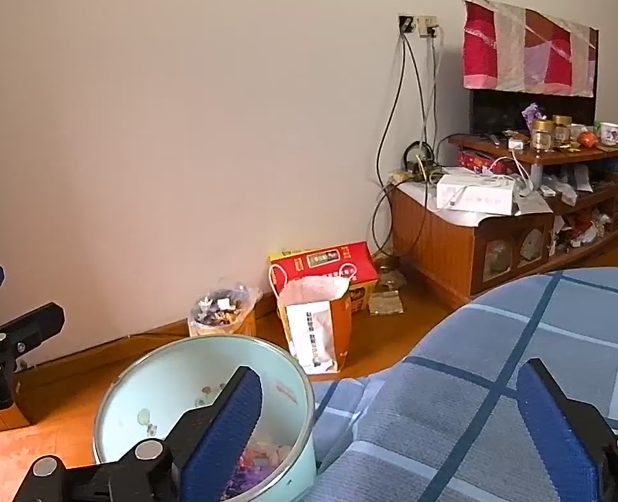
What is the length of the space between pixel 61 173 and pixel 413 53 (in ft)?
4.396

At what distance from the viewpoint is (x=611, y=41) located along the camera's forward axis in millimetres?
1763

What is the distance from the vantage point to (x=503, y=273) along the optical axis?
1.296 m

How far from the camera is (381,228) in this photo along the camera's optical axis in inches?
63.57

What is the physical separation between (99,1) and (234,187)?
825mm

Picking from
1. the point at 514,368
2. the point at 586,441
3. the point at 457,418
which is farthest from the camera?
the point at 514,368

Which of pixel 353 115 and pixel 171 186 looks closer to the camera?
pixel 171 186

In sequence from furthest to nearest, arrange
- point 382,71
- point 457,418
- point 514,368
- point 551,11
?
1. point 551,11
2. point 382,71
3. point 514,368
4. point 457,418

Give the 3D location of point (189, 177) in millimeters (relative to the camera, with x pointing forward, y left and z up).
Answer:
(1297, 409, 247)

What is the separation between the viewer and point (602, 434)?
0.212 feet

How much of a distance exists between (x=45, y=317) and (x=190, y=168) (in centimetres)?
117.1

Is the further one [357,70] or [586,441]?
[357,70]

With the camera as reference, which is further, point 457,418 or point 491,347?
point 491,347

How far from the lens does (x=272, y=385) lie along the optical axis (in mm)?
429

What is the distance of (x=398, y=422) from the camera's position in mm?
279

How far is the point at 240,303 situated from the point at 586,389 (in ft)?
3.656

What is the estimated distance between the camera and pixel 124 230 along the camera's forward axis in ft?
4.164

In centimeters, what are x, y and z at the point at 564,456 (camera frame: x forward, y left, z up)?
(6.9, -5.7, -4.8)

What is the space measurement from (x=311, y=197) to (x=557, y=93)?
3.996 feet

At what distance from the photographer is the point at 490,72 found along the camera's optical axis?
1.296 metres

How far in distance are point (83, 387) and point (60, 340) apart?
0.202 metres

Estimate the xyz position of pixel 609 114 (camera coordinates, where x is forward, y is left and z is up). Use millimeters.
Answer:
(1978, -1937, 952)

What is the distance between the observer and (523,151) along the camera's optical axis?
4.153 feet
